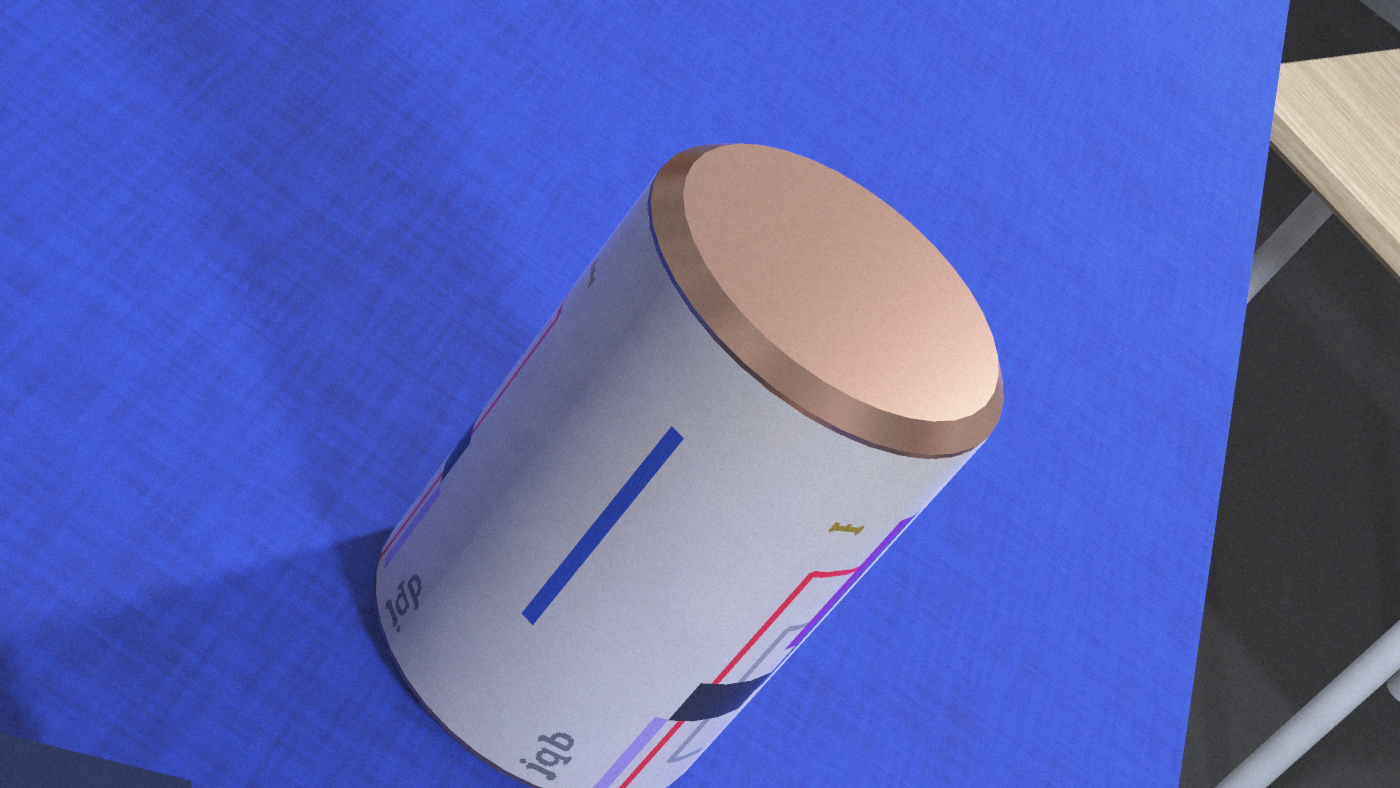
### The can near (685, 471) is how far from the camera?
429 mm

### dist the can near (685, 471) to the spot at (547, 308)?
168 mm

### How far would I have to move to get from the spot at (586, 467) to the spot at (562, 700) in a straight line?
48 mm

### how far the spot at (374, 533) from the spot at (848, 607)
122 mm

### Need to know if the spot at (848, 607) is further from the camera than the spot at (1370, 677). (Y/N)
N

### How far apart, point to point, are the spot at (1370, 677) and the spot at (438, 717)?
1668 mm

### Estimate the distance from the camera to the spot at (586, 467).
439 mm

### Tell me how far into the scene the spot at (562, 700) sits, measured from the camera.
459 mm

